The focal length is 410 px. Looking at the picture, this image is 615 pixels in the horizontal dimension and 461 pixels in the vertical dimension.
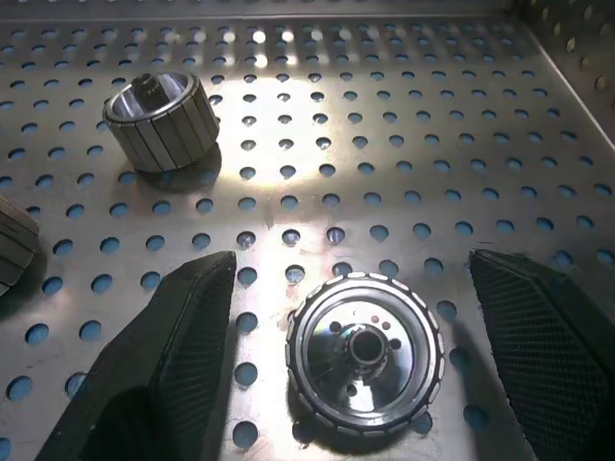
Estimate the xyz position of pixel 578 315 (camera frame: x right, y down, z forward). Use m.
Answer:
(0.047, 0.015, 0.069)

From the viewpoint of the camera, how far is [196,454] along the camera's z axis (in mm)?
74

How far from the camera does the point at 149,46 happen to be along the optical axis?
196mm

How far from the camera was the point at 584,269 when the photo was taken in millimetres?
128

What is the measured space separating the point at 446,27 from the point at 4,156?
0.21 metres

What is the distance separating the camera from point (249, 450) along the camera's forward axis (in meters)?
0.10

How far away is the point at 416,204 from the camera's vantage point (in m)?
0.14

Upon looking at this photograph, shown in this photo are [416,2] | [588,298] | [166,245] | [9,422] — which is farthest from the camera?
[416,2]

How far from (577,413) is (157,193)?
13.2 cm

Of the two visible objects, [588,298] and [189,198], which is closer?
[588,298]

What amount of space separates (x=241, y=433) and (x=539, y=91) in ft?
0.61

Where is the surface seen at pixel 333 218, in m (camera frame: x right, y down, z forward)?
(0.009, -0.004, 0.138)

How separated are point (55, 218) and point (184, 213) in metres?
0.04

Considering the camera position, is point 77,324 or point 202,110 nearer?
point 77,324

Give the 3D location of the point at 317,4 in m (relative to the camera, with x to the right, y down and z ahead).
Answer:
(0.005, -0.119, 0.211)

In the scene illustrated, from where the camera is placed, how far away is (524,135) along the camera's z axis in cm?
16.4

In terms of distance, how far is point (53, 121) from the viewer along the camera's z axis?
0.16 meters

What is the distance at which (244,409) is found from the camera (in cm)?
10.2

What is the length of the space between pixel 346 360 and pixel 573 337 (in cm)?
4.6

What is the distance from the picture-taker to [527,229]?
0.14m

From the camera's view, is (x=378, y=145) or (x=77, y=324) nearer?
(x=77, y=324)

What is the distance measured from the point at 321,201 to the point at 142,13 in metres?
0.15

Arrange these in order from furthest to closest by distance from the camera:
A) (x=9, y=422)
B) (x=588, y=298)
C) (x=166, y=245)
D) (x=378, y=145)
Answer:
(x=378, y=145), (x=166, y=245), (x=9, y=422), (x=588, y=298)
